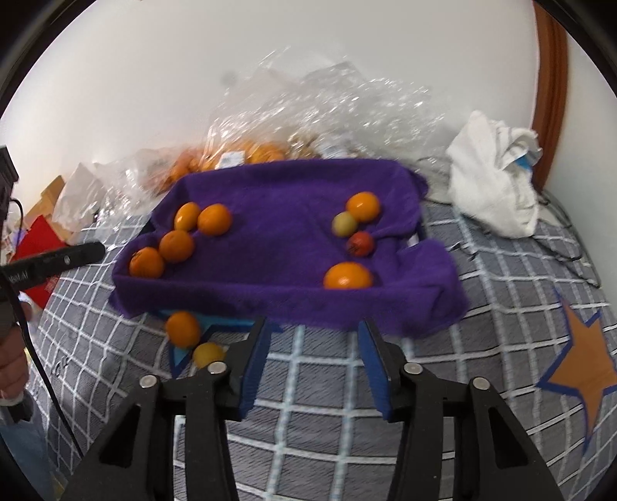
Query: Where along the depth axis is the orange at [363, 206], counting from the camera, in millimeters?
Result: I'd say 237 mm.
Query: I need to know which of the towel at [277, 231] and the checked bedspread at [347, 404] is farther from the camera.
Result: The towel is the more distant one.
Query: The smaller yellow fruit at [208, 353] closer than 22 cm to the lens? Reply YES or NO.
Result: YES
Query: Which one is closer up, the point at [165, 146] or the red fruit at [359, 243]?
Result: The nearer one is the red fruit at [359, 243].
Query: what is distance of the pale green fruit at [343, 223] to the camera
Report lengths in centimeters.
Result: 23.2 cm or so.
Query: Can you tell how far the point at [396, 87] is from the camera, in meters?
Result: Roughly 0.277 m.
